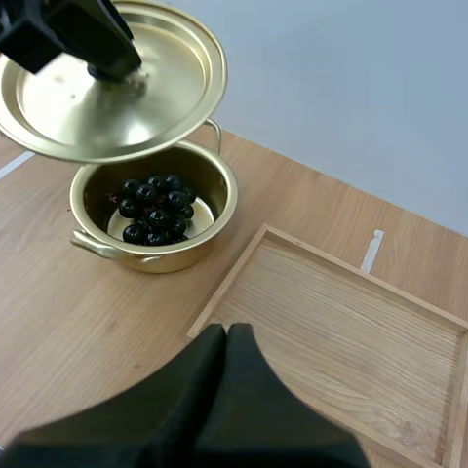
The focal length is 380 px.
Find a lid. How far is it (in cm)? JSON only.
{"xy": [65, 102], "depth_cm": 25.7}
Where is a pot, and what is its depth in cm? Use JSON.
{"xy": [157, 257], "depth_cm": 35.2}
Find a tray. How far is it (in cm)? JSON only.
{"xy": [347, 332], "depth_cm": 38.8}
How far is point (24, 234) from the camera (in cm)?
41.0
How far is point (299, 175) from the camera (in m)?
0.53
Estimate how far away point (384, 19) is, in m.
0.37
